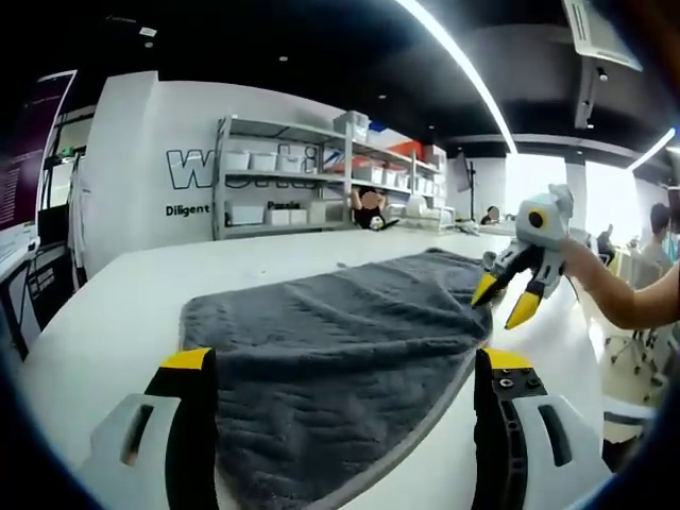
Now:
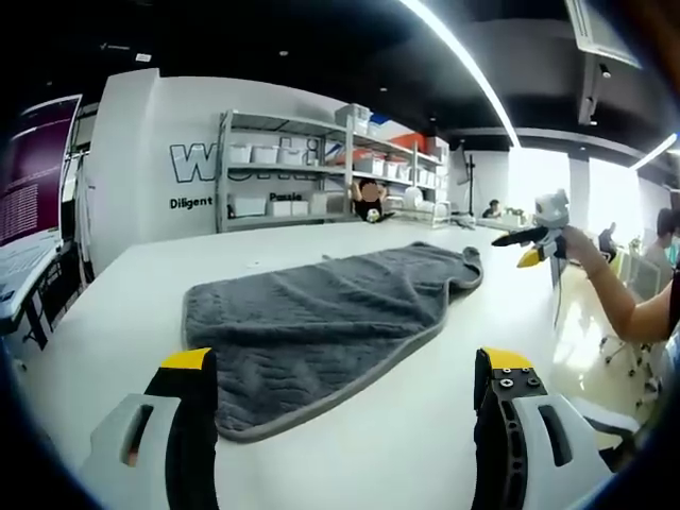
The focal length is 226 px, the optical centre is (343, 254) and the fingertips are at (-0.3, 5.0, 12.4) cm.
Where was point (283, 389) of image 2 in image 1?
[341, 442]
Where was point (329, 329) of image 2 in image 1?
[378, 353]
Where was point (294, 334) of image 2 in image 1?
[335, 361]
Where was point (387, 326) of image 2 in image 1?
[442, 342]
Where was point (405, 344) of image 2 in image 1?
[467, 362]
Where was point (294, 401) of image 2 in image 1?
[362, 458]
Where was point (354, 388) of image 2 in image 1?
[428, 426]
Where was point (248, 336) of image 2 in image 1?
[272, 367]
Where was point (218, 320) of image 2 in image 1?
[227, 343]
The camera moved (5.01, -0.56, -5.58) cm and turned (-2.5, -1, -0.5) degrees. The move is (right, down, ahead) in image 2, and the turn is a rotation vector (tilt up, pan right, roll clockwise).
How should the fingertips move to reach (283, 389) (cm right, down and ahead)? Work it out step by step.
Same point in image 1: (341, 442)
Lens distortion: too large to triangulate
Depth ≈ 16.2 cm
Right of the camera ≈ -5.1 cm
Down from the camera ≈ 11.4 cm
From the fingertips = (right, down, depth) − fingertips = (-5.1, 11.4, 16.2) − (-0.3, 5.0, 12.4) = (-4.8, 6.4, 3.8) cm
Between the fingers? no
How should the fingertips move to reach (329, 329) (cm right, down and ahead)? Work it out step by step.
Same point in image 1: (378, 353)
Lens distortion: small
Corrected for the turn = (378, 353) rotated by (2.5, 1, 0.5) degrees = (381, 342)
Parallax in x = 381 − 329 = 52 px
Pixels from centre = 381 − 343 = 38 px
Depth = (focal length × move right − pixels from centre × move ahead) / parallax = (226 × 5.01 − 38 × (-5.58)) / 52 = (1132.26 − (-212.04)) / 52 = 1344.3 / 52 = 25.9 cm
Right of the camera ≈ -1.7 cm
Down from the camera ≈ 8.9 cm
From the fingertips = (right, down, depth) − fingertips = (-1.7, 8.9, 25.9) − (-0.3, 5.0, 12.4) = (-1.4, 3.9, 13.5) cm
Between the fingers? no
